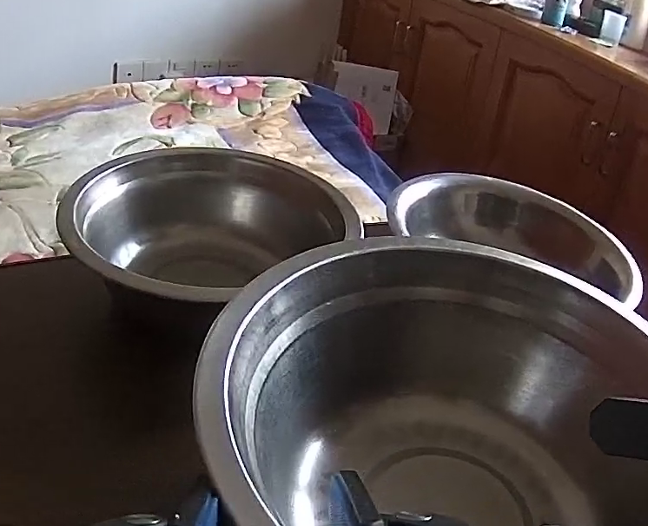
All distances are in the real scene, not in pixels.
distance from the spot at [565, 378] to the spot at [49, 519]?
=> About 18.6 cm.
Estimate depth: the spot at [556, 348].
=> About 22.8 cm.
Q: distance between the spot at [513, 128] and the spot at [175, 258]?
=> About 135.9 cm.
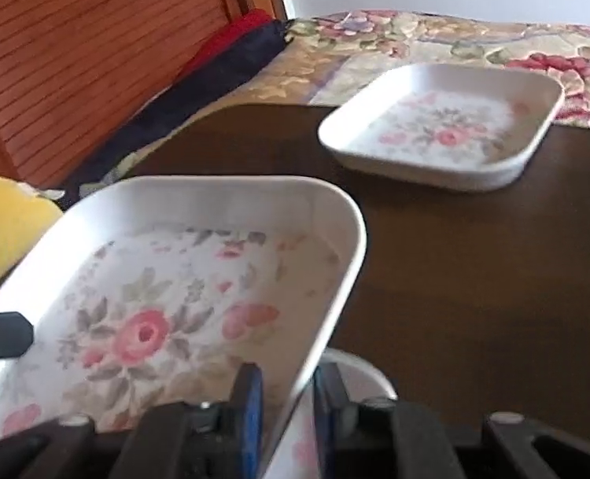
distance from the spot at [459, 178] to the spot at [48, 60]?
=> About 83.5 cm.
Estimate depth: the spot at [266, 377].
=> About 16.4 cm.
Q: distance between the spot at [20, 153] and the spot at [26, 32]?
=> About 20.7 cm.
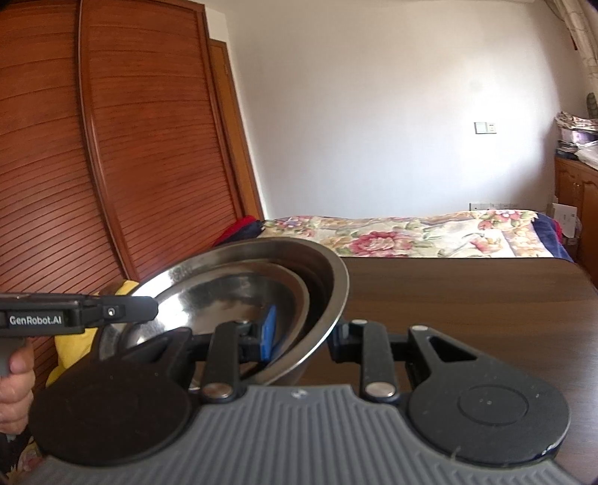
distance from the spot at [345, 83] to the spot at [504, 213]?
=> About 145.9 cm.
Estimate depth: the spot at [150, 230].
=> About 95.8 cm.
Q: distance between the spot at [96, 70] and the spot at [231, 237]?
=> About 96.8 cm.
